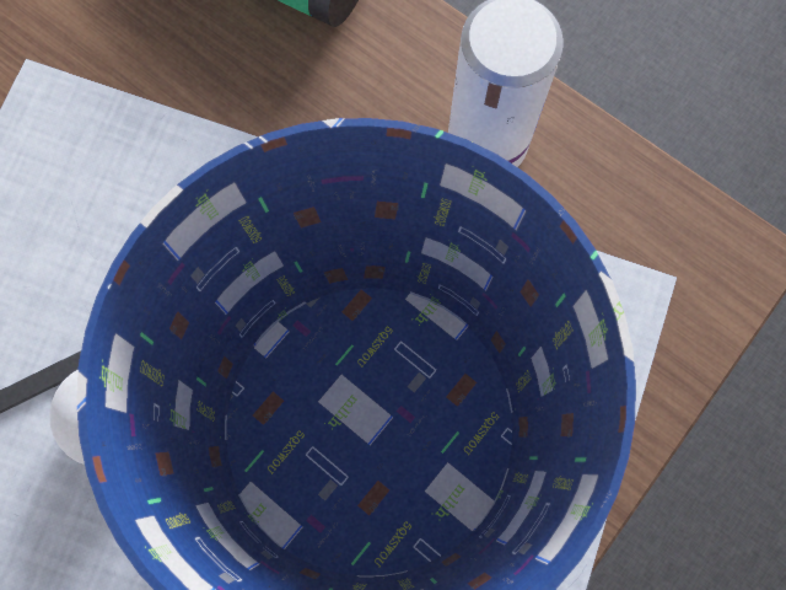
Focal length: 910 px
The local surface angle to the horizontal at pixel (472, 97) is 90°.
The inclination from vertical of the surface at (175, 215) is 5°.
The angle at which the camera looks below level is 76°.
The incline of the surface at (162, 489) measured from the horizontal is 84°.
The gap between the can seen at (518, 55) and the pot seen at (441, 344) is 2.7 inches.
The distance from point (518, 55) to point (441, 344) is 7.2 inches.
